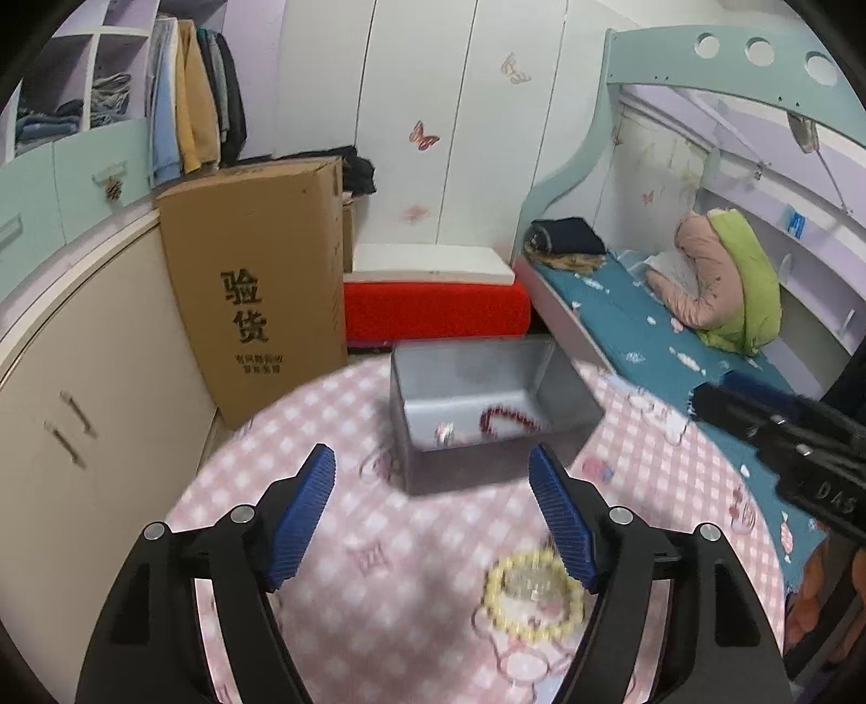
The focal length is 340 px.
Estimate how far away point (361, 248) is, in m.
1.369
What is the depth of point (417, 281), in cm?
125.4
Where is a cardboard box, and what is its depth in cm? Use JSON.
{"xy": [250, 238], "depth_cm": 65.0}
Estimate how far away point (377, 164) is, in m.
1.215
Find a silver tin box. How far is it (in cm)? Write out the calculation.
Pixel: (443, 382)
Edges: (486, 338), (506, 481)
Span in the image = sqrt((506 - 486)**2 + (481 - 338)**2) = 144 px
Physical span ~ 11.4 cm
Depth = focal length * physical span / span in the image = 340 * 11.4 / 144 = 26.9 cm
